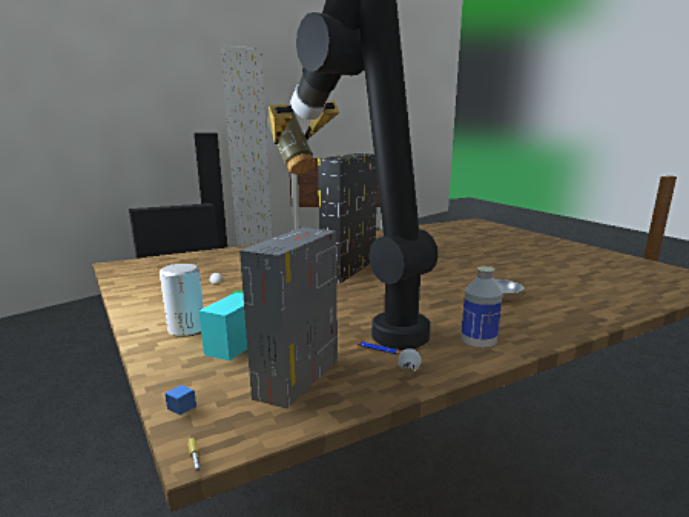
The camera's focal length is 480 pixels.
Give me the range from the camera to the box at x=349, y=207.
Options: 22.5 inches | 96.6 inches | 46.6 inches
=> 46.6 inches
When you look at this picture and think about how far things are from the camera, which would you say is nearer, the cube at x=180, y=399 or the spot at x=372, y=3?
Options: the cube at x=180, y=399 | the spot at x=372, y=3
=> the cube at x=180, y=399
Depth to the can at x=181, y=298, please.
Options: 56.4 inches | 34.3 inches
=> 34.3 inches
